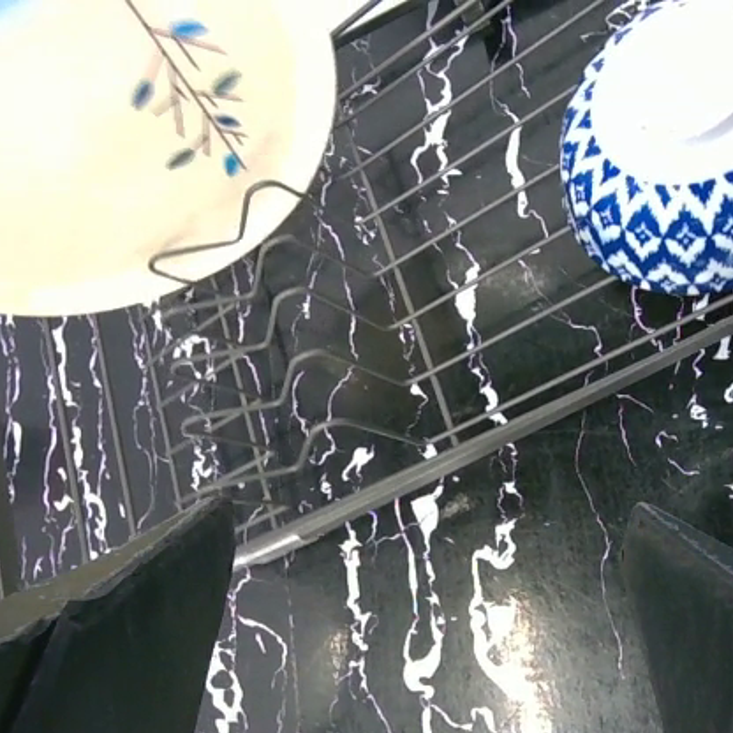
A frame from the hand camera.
Is the Euclidean distance from the gripper fingertips to the rack at pixel (x=335, y=377) greater than 600mm? Return a boolean.
false
what move in the camera's directions, left/right, up/down and forward/back, gets the rack at pixel (x=335, y=377) to where the plate at pixel (x=60, y=141) is? (Unit: millimetres) Positive means left and up and forward.
[+86, +79, -122]
Going by the photo, to move the bowl at pixel (x=718, y=140) to where the plate at pixel (x=60, y=141) is, would you go right or left?
left
The bowl at pixel (x=718, y=140) is fixed. To meet it, should the rack at pixel (x=335, y=377) go farther from the camera or closer to the camera? Reply with one of those two words.
closer
Picture-wise, does getting the bowl at pixel (x=718, y=140) to the rack at pixel (x=335, y=377) require moving it down or up?
down
